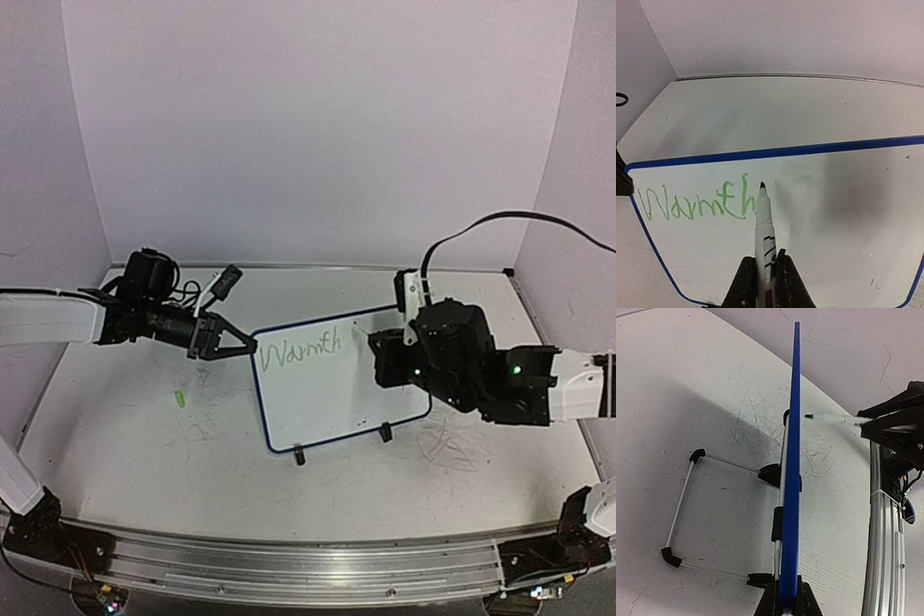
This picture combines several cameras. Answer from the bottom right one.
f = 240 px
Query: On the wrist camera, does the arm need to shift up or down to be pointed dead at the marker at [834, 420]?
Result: up
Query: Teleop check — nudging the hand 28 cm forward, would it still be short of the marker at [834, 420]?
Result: No.
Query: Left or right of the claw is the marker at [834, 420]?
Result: right
